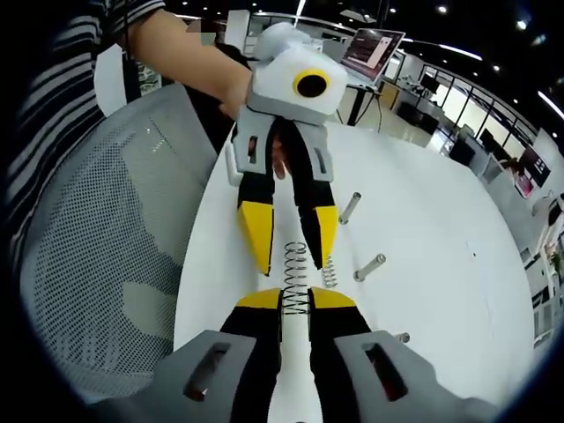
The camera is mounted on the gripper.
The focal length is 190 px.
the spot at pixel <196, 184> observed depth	29 cm
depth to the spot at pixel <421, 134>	339 cm
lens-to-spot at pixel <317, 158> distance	15 cm
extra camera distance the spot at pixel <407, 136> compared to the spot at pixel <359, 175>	259 cm
